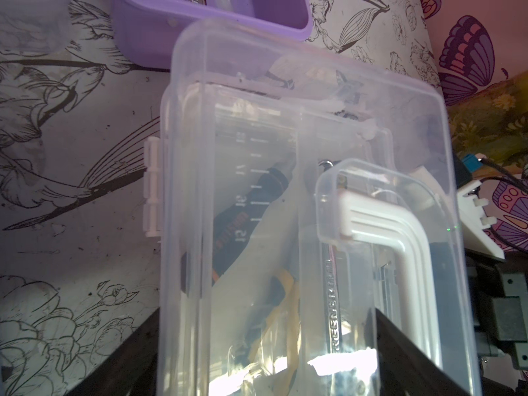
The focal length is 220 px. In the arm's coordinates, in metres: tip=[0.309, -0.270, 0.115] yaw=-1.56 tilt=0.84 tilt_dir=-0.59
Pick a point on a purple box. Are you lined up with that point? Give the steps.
Purple box: pixel (148, 22)
Spot straight below the gripper: (201, 281)
Offset right in the picture ≈ -0.056 m
Offset up in the picture ≈ 0.161 m
Picture right, in the arm's axes = (cos(yaw), sin(yaw)) = (cos(-1.56), sin(-1.56)) = (0.011, -1.000)
Picture up, in the arm's axes = (-sin(yaw), cos(yaw)) = (1.000, 0.011)
Move = offset right × picture right + offset up × picture up = -0.056 × (0.011, -1.000) + 0.161 × (1.000, 0.011) = (0.160, 0.058) m
Goal = tip + move = (0.309, -0.270) + (0.160, 0.058) = (0.469, -0.212) m
Distance to move = √(0.160² + 0.058²) = 0.170 m
Lined up (within 0.02 m)? 0.170 ≥ 0.02, so no
